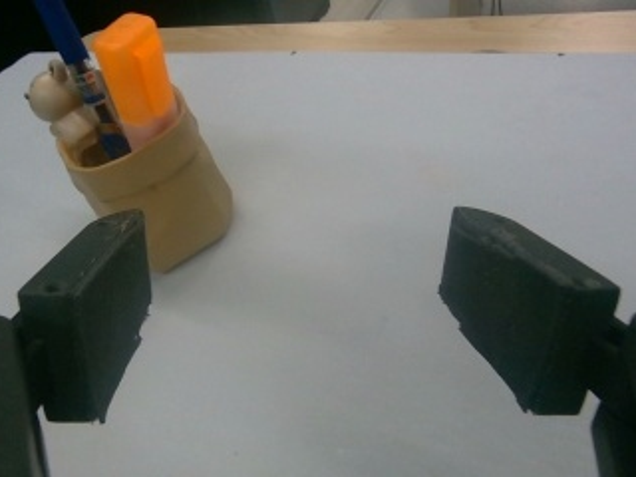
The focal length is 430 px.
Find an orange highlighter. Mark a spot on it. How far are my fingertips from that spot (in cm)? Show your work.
Where the fingertips would meet: pixel (300, 263), depth ~ 11.2 cm
Orange highlighter: pixel (128, 44), depth ~ 15.9 cm
Forward = object depth - fingertip depth = 15.9 - 11.2 = 4.7 cm
Right of the fingertips ~ -6.0 cm
Down from the fingertips ~ -7.8 cm
Total distance = sqrt(forward**2 + right**2 + down**2) = sqrt(4.7**2 + (-6.0)**2 + (-7.8)**2) = 10.9 cm
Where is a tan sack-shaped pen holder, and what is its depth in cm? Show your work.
Position in the image: (165, 181)
Edges: (97, 214), (211, 157)
Size in pixels = sqrt((211 - 97)**2 + (214 - 157)**2) = 127 px
True size ~ 6.2 cm
Depth = focal length * true size / size in pixels = 430 * 6.2 / 127 = 21.0 cm
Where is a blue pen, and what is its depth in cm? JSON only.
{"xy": [110, 144], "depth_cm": 21.9}
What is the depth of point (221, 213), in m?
0.235
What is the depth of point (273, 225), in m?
0.245
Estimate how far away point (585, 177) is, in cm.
21.3
